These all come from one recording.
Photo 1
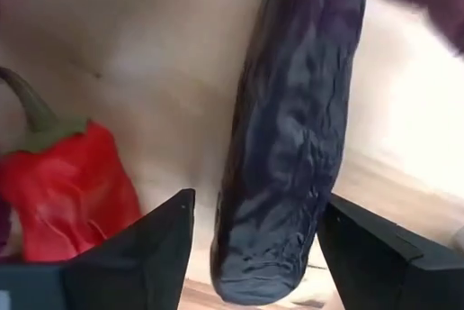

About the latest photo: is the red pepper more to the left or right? left
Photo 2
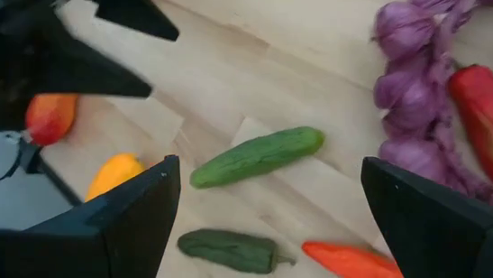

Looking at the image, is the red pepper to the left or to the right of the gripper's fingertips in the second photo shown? right
